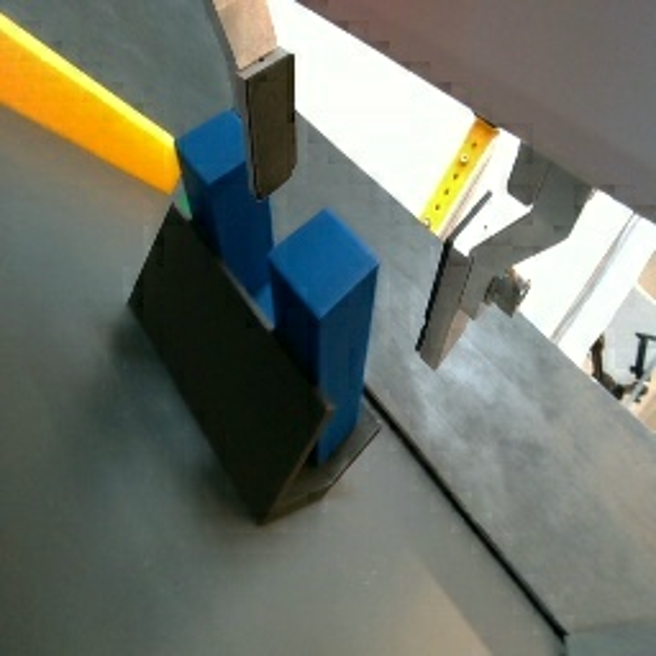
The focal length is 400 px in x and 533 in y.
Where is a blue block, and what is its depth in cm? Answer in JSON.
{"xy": [321, 278], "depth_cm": 14.4}
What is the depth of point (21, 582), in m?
0.10
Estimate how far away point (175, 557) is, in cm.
12.9
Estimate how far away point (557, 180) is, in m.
0.08
